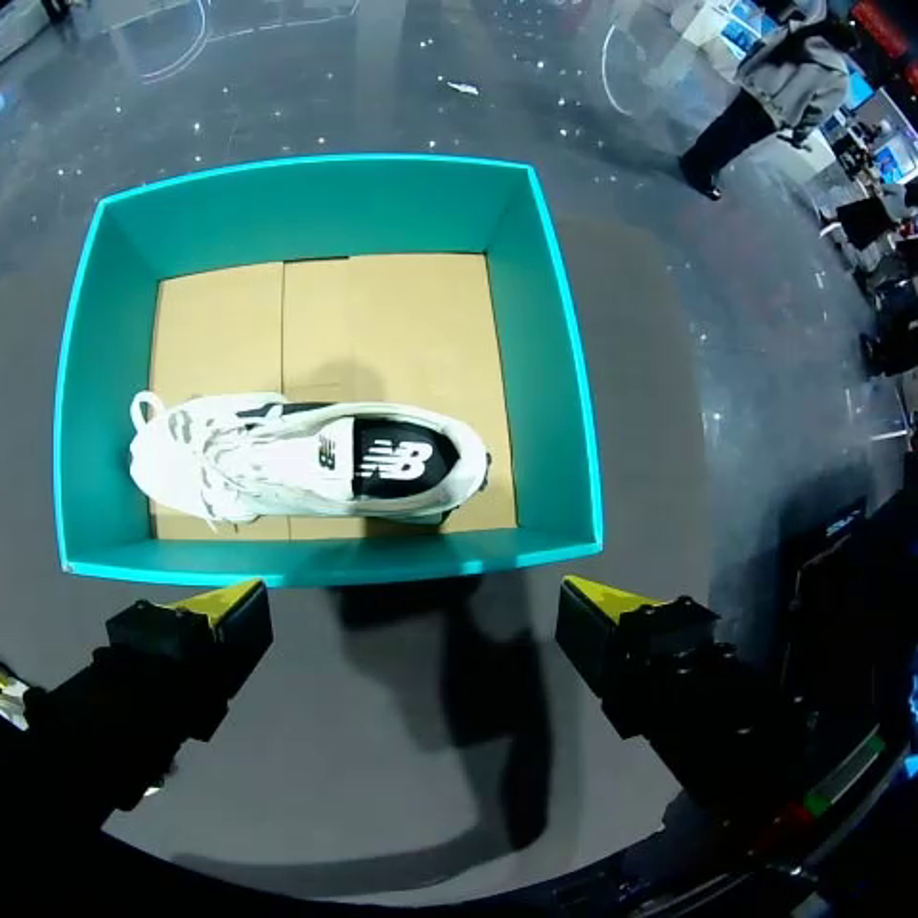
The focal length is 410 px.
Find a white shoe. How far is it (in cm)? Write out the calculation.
Position in the image: (312, 461)
Edge pixels: (309, 404), (309, 517)
Span in the image = 517 − 404 = 113 px
Real span ≈ 7.6 cm
Depth = focal length × real span ÷ span in the image = 410 × 7.6 ÷ 113 = 27.6 cm
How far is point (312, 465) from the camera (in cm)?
25.3
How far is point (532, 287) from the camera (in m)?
0.297
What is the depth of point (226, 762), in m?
0.305
